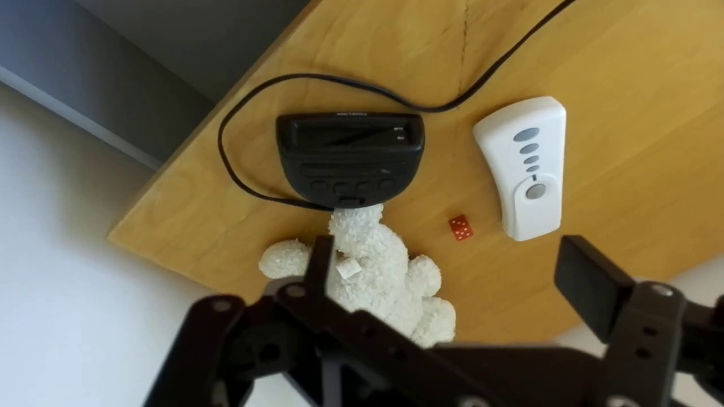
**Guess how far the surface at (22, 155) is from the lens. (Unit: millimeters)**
Roughly 376 mm

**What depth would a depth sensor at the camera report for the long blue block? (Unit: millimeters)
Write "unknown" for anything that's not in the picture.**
unknown

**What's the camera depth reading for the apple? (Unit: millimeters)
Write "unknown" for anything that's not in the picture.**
unknown

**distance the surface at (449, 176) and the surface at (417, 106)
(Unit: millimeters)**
Roughly 74 mm

